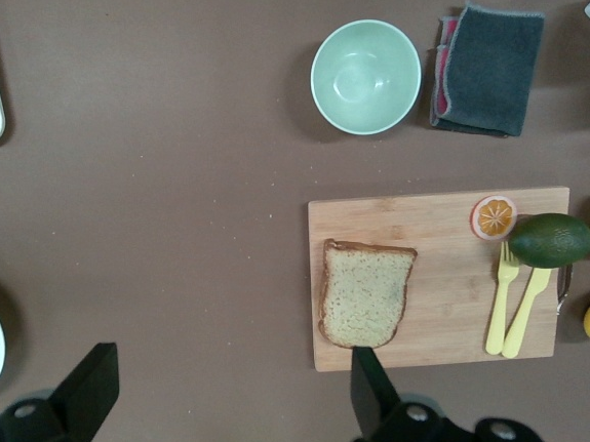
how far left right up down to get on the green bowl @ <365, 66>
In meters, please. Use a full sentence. The in-plane displacement between the gripper axis and the green bowl amounts to 0.132 meters right and 0.193 meters up.
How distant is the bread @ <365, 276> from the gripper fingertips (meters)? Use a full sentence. Measured from the fingertips, the bread @ <365, 276> is 0.364 meters away.
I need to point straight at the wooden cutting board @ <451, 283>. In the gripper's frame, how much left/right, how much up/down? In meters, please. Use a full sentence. The alignment correction needed for the wooden cutting board @ <451, 283> in the tool frame is 0.262 meters right and 0.077 meters down.
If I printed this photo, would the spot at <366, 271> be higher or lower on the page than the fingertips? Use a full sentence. The spot at <366, 271> is higher in the photo.
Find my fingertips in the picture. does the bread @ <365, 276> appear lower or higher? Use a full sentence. In the picture, the bread @ <365, 276> appears higher than the fingertips.
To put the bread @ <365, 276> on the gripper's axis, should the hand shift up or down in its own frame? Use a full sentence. In the gripper's own frame, the vertical direction toward the bread @ <365, 276> is down.
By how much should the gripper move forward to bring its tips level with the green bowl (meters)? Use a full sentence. Ignoring sideways offset, the green bowl is ahead of the fingertips along the gripper's axis by 0.320 meters.
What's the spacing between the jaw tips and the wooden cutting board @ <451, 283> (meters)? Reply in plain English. Distance from the fingertips to the wooden cutting board: 0.442 meters.
